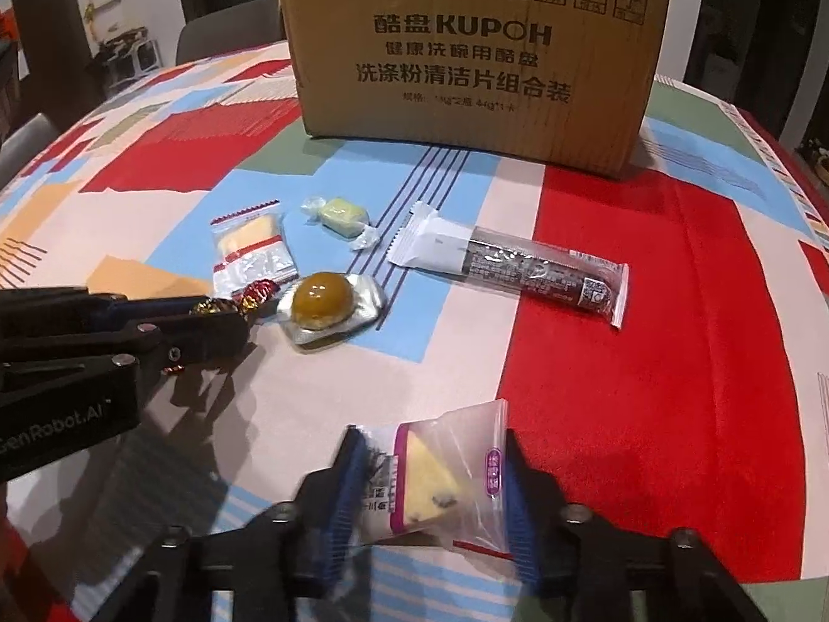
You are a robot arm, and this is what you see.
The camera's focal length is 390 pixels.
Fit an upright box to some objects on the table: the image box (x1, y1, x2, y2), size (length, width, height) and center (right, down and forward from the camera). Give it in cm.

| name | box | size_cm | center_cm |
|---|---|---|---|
| clear plastic snack tube | [387, 203, 629, 328] | [10.8, 2.7, 1.7] | [4.2, -2.1, 16.6] |

